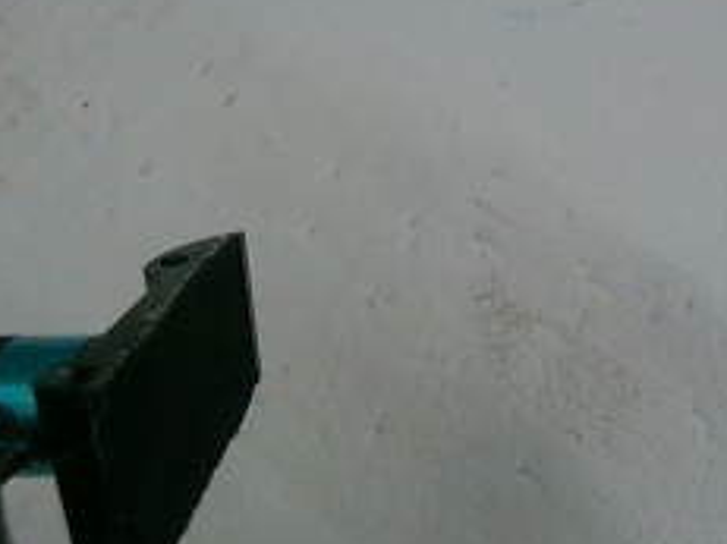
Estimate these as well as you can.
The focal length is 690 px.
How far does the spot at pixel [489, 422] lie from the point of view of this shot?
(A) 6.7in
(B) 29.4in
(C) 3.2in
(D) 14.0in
A

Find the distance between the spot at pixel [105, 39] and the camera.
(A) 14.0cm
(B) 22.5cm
B

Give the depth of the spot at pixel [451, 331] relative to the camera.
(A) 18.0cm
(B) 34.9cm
A

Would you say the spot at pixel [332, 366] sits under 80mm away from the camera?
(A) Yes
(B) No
B

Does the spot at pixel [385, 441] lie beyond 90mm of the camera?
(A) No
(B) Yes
B

